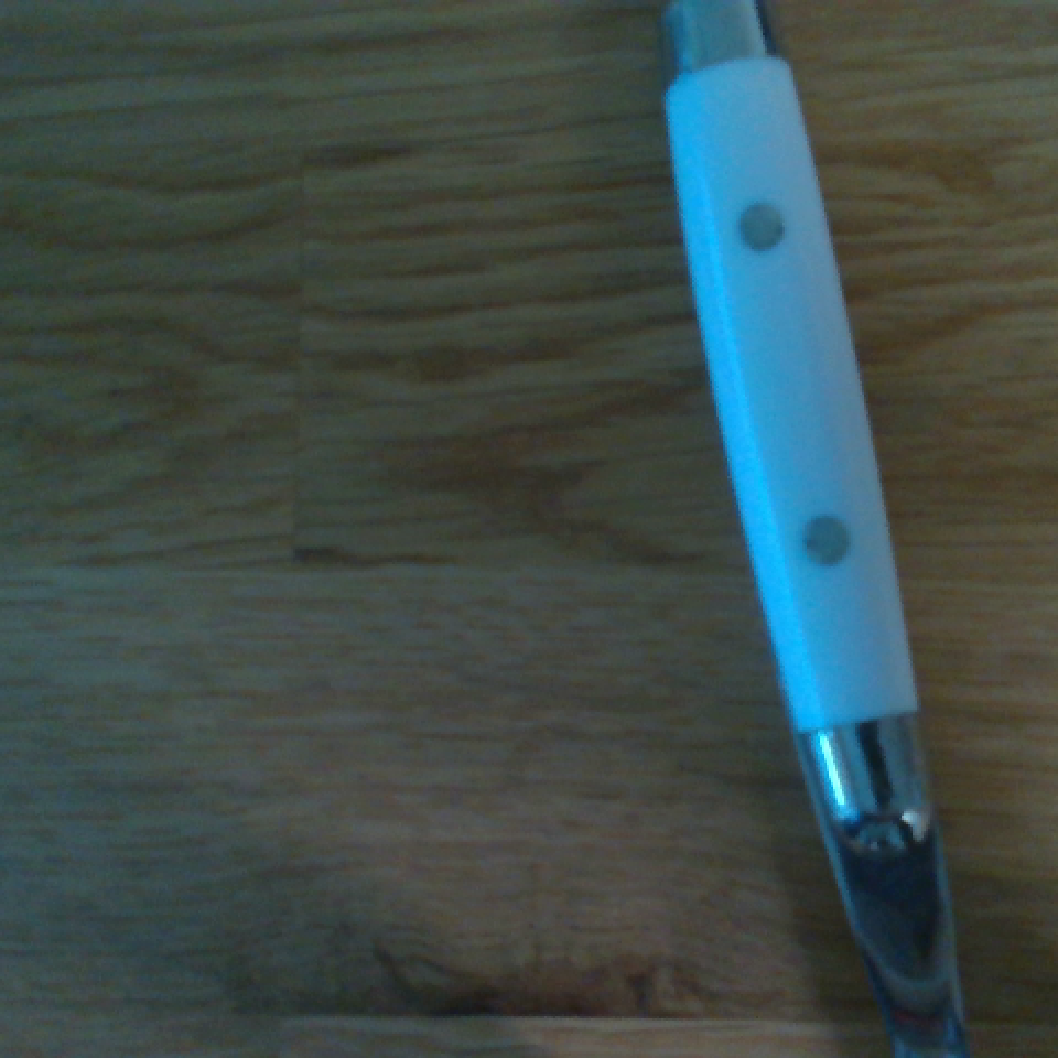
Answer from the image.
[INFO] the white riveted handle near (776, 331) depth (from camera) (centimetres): 15
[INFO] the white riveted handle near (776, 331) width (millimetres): 16
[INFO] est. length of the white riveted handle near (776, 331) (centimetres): 7
